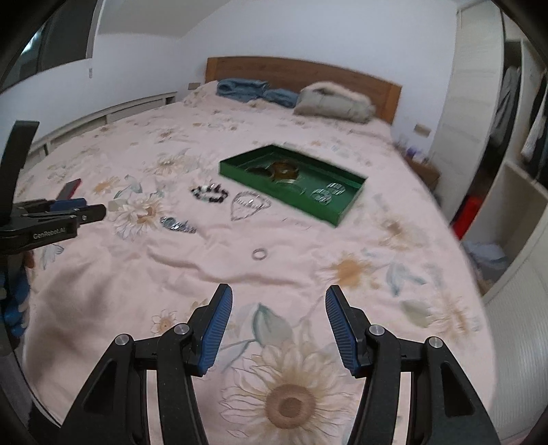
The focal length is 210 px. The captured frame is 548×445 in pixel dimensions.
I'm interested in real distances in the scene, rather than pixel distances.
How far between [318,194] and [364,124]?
1.16 meters

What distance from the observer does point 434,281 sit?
28.4cm

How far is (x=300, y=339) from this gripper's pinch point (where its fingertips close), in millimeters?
116

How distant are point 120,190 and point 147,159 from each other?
0.601 feet

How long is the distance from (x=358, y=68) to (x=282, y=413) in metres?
2.10

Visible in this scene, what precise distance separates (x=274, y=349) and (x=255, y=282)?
0.304 feet

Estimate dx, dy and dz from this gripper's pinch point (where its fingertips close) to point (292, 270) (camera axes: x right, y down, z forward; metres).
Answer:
(0.017, 0.014, 0.156)

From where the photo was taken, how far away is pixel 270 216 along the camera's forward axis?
36.6cm

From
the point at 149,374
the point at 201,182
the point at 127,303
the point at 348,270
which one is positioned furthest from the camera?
the point at 201,182

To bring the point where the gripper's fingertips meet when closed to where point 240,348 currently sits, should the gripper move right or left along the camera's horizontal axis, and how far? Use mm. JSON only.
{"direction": "left", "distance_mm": 42}

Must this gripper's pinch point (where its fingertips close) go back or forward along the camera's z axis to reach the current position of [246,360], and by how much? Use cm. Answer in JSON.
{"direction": "forward", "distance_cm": 5.8}

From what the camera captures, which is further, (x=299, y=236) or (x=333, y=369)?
(x=299, y=236)

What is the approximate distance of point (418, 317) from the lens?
0.23 metres

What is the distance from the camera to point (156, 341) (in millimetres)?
67

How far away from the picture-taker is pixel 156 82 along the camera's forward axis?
1.51 m

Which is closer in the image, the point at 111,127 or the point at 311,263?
the point at 311,263

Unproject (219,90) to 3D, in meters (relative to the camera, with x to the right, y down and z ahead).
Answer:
(-0.490, -1.171, 1.393)

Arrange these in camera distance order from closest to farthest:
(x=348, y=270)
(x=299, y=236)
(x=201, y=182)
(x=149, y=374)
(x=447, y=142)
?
1. (x=149, y=374)
2. (x=348, y=270)
3. (x=299, y=236)
4. (x=201, y=182)
5. (x=447, y=142)

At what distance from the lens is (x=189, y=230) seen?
1.048 ft

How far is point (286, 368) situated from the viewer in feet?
0.60

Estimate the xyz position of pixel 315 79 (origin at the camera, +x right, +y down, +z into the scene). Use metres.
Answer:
(0.316, -1.346, 1.472)

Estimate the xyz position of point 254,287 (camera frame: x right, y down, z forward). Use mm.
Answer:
(-31, 68, 260)

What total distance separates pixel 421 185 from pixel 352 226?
52.5 cm

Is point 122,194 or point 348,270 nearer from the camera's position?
point 348,270

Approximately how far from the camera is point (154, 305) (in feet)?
0.70

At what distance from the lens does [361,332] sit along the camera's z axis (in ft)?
0.24

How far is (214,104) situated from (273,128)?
82.3 centimetres
